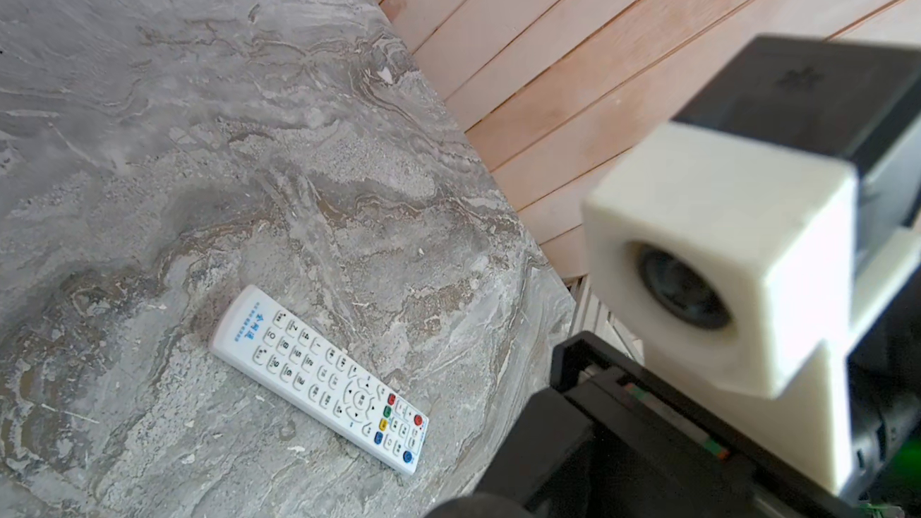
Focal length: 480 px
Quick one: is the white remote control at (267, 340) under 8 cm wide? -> yes
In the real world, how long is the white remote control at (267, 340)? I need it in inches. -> ~7.1 in
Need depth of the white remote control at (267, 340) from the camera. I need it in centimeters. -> ~31.6 cm
